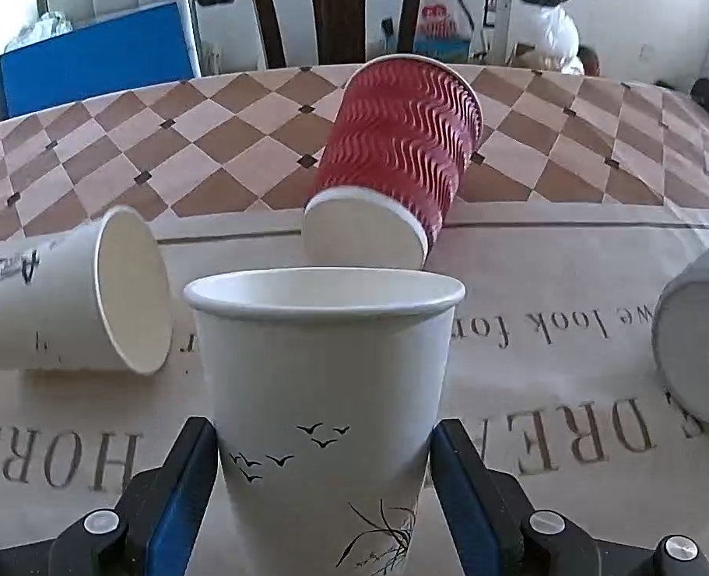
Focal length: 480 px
Find the distance between the point at [437, 162] and the camera. Tell me briefly.
Answer:
The camera is 228 millimetres from the point at [437, 162].
The point at [51, 111] or the point at [381, 84]: which one is farther away from the camera? Tell me briefly.
Answer:
The point at [51, 111] is farther.
which one is more distant the point at [207, 169] or the point at [323, 512]
Tell me briefly.
Answer:
The point at [207, 169] is the farther one.
Looking at this photo, what's the depth of the point at [222, 437]? Tell me briefly.
Answer:
I'd say 98 millimetres.
dist the point at [51, 111] to the point at [323, 512]? Tell me briefly.
Answer:
It's about 522 millimetres.
